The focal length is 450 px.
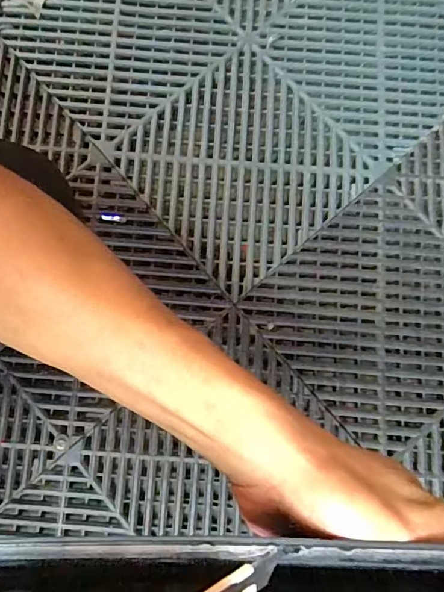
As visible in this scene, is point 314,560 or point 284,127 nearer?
point 314,560

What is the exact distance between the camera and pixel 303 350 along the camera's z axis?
439 mm

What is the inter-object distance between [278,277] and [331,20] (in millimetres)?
283

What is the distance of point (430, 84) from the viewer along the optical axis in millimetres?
483

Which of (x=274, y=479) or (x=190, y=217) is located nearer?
(x=274, y=479)

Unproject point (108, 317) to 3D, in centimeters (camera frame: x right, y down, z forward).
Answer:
(-5.8, 1.1, 22.5)

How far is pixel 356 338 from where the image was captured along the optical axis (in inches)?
17.49

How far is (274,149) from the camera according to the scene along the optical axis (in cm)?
45.8

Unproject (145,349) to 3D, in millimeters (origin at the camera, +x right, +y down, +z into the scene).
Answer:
(-39, 27, 226)

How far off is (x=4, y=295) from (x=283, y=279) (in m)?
0.278

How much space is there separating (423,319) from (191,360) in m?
0.308

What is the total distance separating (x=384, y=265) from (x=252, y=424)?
289 millimetres

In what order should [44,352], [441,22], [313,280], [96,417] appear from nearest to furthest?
[44,352], [96,417], [313,280], [441,22]

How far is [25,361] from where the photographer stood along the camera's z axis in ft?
1.334

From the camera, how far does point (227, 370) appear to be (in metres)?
0.231

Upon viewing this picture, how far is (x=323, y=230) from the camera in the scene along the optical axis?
17.80 inches

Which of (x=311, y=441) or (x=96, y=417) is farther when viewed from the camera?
(x=96, y=417)

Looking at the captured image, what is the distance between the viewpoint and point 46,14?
44.6 cm

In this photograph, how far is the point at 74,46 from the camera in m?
0.444

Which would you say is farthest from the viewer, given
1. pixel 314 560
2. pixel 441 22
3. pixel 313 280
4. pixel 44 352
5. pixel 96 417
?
pixel 441 22

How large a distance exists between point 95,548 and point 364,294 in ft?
1.108

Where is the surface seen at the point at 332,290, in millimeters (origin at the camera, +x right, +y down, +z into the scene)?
(105, -6, 448)

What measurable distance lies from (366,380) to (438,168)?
22.4 cm
